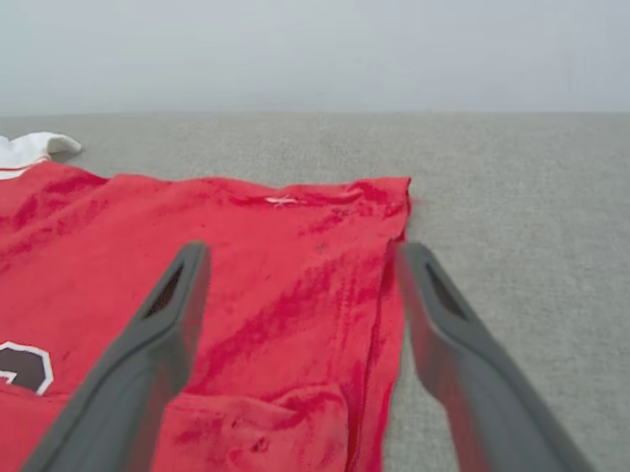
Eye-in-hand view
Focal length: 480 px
### camera to the garment located at (278,274) distance pls
I need it in centimetres.
23.8

### Who's closer to the camera, the spot at (570,255) or the spot at (396,61)?
spot at (570,255)

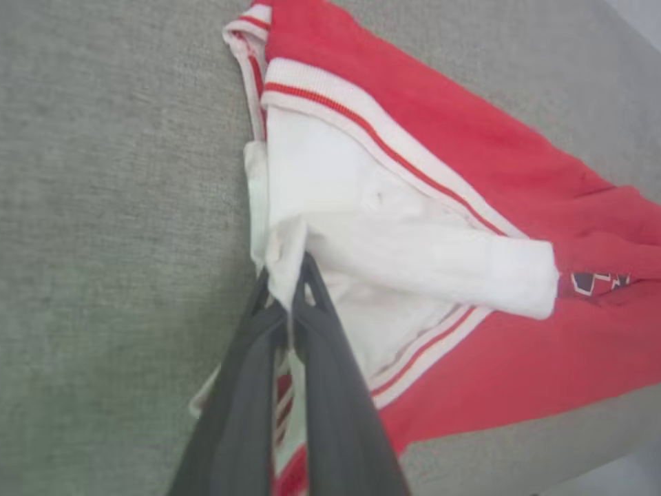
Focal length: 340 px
### camera to the spot at (475,313) distance pls
I need it in centimetres.
16.3

### Who's closer to the camera, the spot at (390,216) or the white sleeve located at (351,226)?
white sleeve located at (351,226)

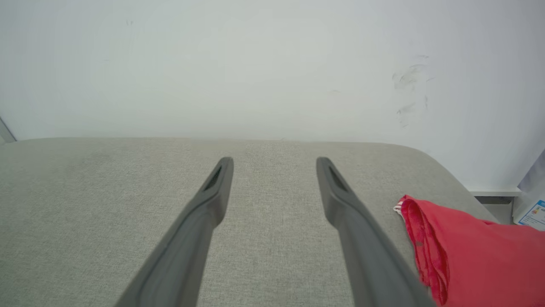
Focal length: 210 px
### camera to the spot at (203,227) distance pls
I need it in centimetres.
6.9

### Who's closer to the camera, the spot at (209,218) or the garment located at (468,251)?
spot at (209,218)

